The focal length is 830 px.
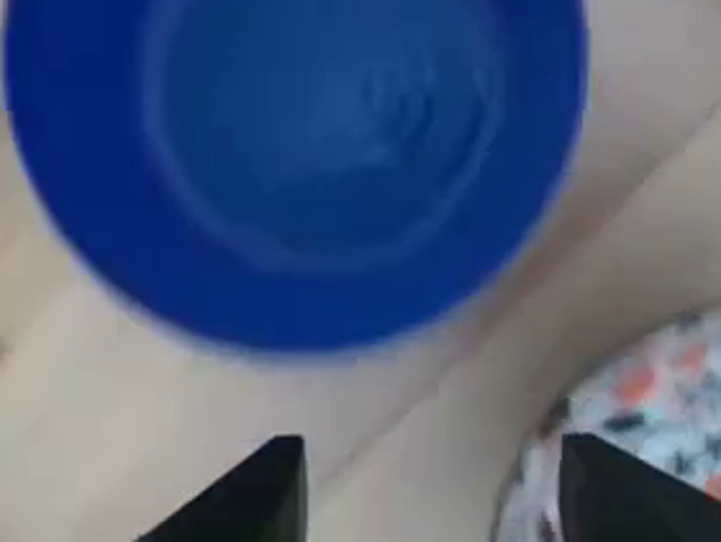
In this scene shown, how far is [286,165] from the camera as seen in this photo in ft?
0.710

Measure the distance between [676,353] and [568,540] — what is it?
0.224 feet

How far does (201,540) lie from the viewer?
7.4cm

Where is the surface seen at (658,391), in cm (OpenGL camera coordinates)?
(5.5, -2.3, -15.3)

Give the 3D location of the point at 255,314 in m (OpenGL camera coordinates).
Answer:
(-0.025, -0.010, -0.195)

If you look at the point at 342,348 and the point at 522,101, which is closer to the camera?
the point at 342,348

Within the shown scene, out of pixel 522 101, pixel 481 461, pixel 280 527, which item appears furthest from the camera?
pixel 481 461

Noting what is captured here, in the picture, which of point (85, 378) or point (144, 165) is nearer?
point (144, 165)

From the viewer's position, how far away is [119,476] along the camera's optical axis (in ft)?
0.784

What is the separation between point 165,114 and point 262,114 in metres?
0.025

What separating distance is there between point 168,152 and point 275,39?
40mm

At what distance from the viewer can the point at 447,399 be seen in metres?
0.222

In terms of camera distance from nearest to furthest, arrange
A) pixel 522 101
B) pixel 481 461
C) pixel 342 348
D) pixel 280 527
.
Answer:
pixel 280 527 < pixel 342 348 < pixel 522 101 < pixel 481 461

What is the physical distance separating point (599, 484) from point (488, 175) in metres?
0.129

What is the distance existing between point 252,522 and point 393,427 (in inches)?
5.92

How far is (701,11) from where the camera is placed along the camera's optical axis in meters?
0.199

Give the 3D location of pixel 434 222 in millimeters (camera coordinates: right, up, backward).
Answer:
(19, 12, -213)

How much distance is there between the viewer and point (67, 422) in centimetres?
23.8

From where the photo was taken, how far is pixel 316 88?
0.697 feet

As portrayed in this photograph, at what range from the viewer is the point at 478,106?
0.208 meters

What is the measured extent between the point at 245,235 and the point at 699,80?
118 millimetres

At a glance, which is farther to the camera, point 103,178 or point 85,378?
point 85,378

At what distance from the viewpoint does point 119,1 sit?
20.1 centimetres
